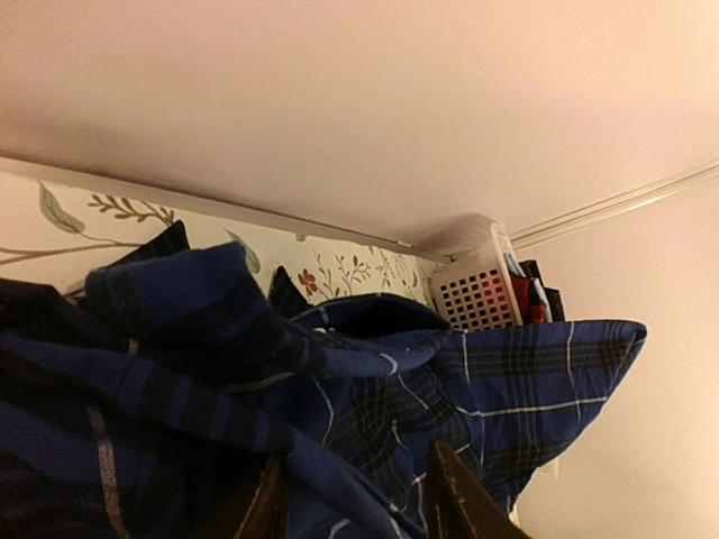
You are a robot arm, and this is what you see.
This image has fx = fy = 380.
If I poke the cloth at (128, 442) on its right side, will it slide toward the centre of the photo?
no
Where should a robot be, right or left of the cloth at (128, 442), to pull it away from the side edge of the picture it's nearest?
right
